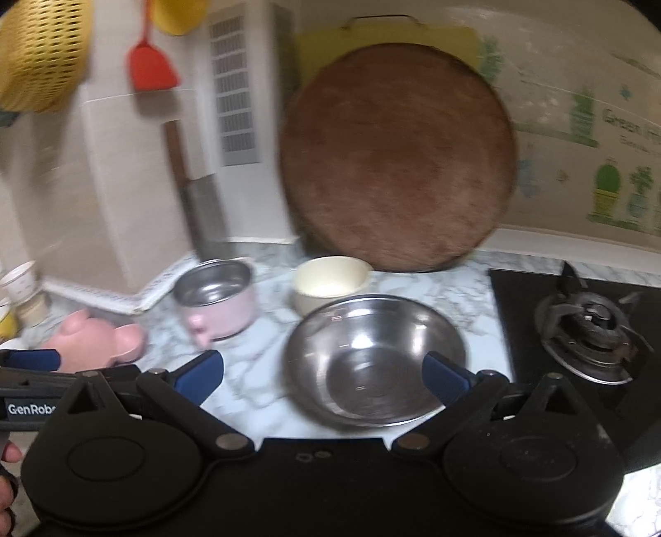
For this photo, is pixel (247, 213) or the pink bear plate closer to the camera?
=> the pink bear plate
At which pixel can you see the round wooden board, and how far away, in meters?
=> (397, 159), 0.42 meters
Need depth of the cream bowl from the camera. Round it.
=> 0.48 meters
